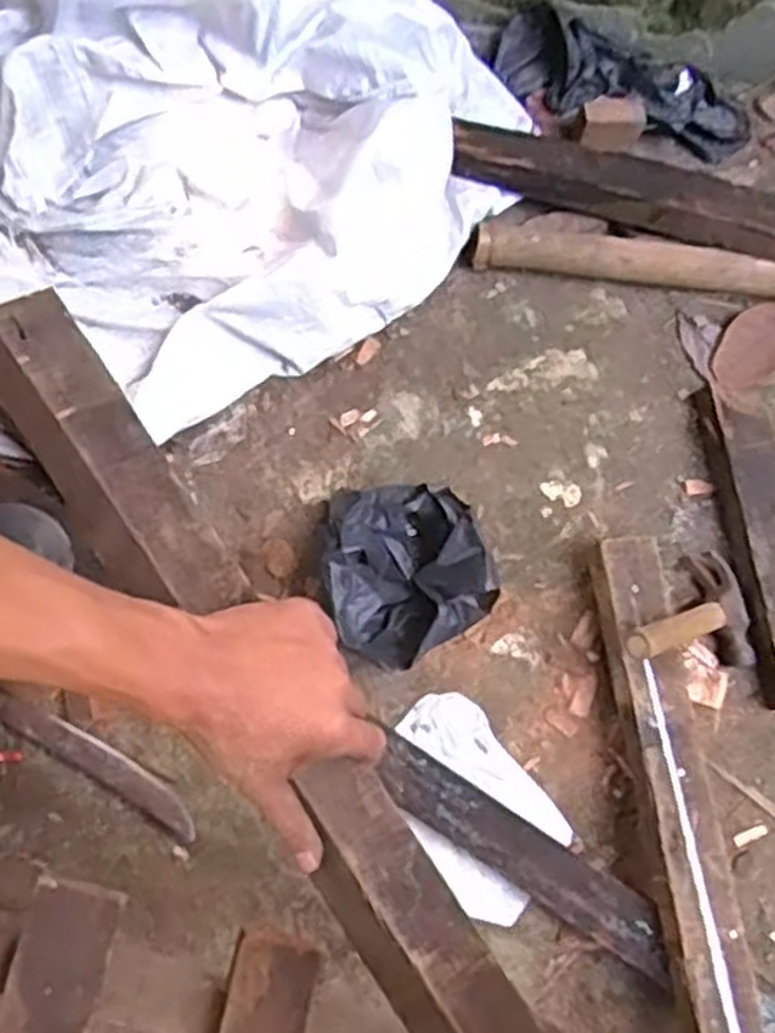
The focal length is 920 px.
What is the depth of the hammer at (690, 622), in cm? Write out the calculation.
Edges: (626, 645), (752, 646)
Real size across the view ≈ 12.6 cm
Size in pixels = √((752 − 626)² + (646 − 645)²) = 126 px
Depth = focal length × real size / size in pixels = 920 × 12.6 / 126 = 92.0 cm
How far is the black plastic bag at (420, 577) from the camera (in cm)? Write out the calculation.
Edges: (405, 485), (405, 670)
Real size across the view ≈ 18.9 cm
Size in pixels = 670 − 485 = 185 px
Depth = focal length × real size / size in pixels = 920 × 18.9 / 185 = 94.0 cm
